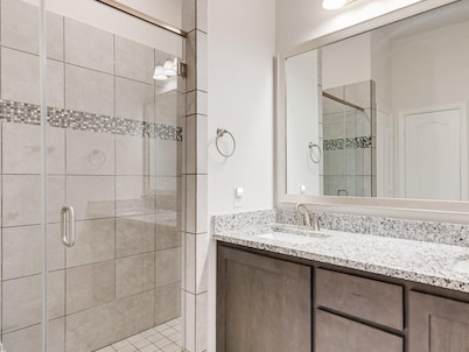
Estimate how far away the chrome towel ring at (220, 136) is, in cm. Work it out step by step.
Edges: (225, 128), (225, 158)
Actual size: about 18.2 cm
Apparent size = 158 - 128 = 30 px
Focal length: about 300 px
Depth = focal length * actual size / apparent size = 300 * 18.2 / 30 = 182.0 cm
